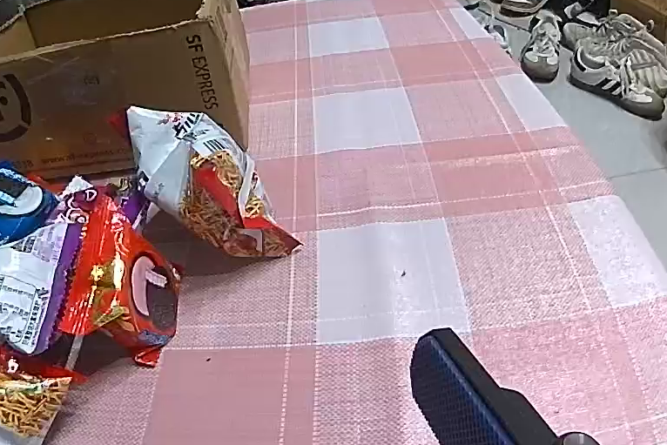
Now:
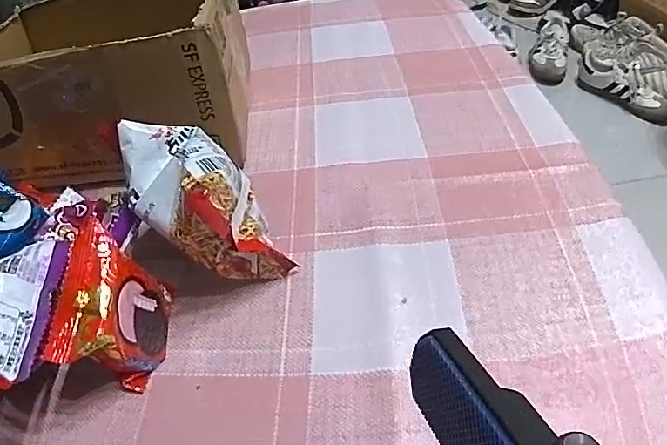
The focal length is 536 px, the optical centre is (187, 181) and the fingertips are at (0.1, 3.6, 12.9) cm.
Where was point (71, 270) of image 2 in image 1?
[84, 249]
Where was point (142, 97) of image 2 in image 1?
[147, 89]
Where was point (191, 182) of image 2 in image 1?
[200, 160]
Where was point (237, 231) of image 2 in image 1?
[243, 208]
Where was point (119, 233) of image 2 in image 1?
[130, 214]
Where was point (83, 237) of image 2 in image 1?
[95, 216]
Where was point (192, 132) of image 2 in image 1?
[198, 118]
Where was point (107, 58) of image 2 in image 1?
[114, 51]
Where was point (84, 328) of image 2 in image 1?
[100, 300]
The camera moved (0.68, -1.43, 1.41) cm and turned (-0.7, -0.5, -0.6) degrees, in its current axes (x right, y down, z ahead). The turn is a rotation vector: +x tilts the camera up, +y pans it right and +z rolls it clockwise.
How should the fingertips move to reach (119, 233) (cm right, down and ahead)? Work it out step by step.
In image 1: (130, 214)
Lens distortion: small
With the camera's turn undone = (130, 214) rotated by (0.7, 0.5, 0.6) degrees = (134, 207)
Shift in y = 207 - 233 = -26 px
Pixels from centre = 207 - 181 = 26 px
Depth = (focal length · move down - pixels from centre · move ahead) / shift = (536 · (-1.43) - 26 · 1.41) / (-26) = (-766.48 - 36.66) / (-26) = -803.14 / (-26) = 30.9 cm
Right of the camera = (x - centre x) · depth / focal length = (119 - 187) · 30.9 / 536 = -3.9 cm
Down from the camera = (y - centre y) · depth / focal length = (233 - 181) · 30.9 / 536 = 3.0 cm
Offset = (right, down, depth) - fingertips = (-3.9, 3.0, 30.9) - (0.1, 3.6, 12.9) = (-4.0, -0.6, 18.0) cm
Between the fingers? no
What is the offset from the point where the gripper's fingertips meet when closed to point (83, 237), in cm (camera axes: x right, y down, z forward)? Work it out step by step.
In image 1: (95, 216)
Lens distortion: small
With the camera's turn undone = (95, 216) rotated by (0.7, 0.5, 0.6) degrees = (100, 208)
Shift in y = 208 - 237 = -29 px
Pixels from centre = 208 - 181 = 27 px
Depth = (focal length · move down - pixels from centre · move ahead) / shift = (536 · (-1.43) - 27 · 1.41) / (-29) = (-766.48 - 38.07) / (-29) = -804.55 / (-29) = 27.7 cm
Right of the camera = (x - centre x) · depth / focal length = (83 - 187) · 27.7 / 536 = -5.4 cm
Down from the camera = (y - centre y) · depth / focal length = (237 - 181) · 27.7 / 536 = 2.9 cm
Offset = (right, down, depth) - fingertips = (-5.4, 2.9, 27.7) - (0.1, 3.6, 12.9) = (-5.5, -0.7, 14.8) cm
Between the fingers? no
